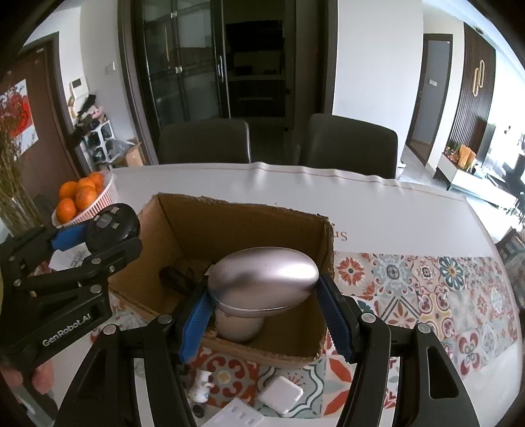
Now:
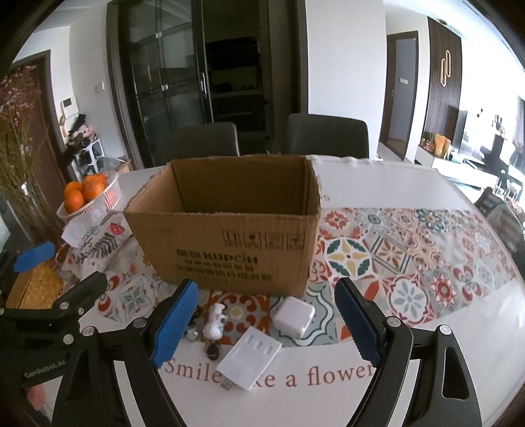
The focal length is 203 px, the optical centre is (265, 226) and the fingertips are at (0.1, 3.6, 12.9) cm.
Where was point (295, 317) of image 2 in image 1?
[281, 399]
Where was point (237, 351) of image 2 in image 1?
[220, 418]
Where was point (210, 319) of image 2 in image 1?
[196, 384]
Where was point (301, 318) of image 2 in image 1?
[286, 401]
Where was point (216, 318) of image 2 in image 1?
[201, 385]
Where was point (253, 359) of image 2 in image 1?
[235, 426]
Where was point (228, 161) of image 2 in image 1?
[226, 206]
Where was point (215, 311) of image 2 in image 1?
[201, 377]
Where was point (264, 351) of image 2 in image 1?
[246, 421]
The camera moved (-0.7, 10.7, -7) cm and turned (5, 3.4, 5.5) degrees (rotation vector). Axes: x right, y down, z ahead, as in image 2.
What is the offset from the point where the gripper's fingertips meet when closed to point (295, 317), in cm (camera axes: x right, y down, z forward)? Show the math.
In image 1: (281, 399)
Lens distortion: too large to triangulate
Depth: about 22.8 cm
Right of the camera: about 3.7 cm
Down from the camera: about 11.2 cm
Offset = (right, down, depth) - fingertips = (3.7, 11.2, 22.8) - (0.1, 3.6, 12.9) = (3.6, 7.6, 9.9) cm
Would the fingertips close on that exact spot? no
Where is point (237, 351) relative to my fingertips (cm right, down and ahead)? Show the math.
In image 1: (220, 418)
Lens distortion: too large to triangulate
Depth: about 20.7 cm
Right of the camera: about -3.4 cm
Down from the camera: about 15.0 cm
Offset = (right, down, depth) - fingertips = (-3.4, 15.0, 20.7) - (0.1, 3.6, 12.9) = (-3.5, 11.4, 7.8) cm
Would the fingertips close on that exact spot? no
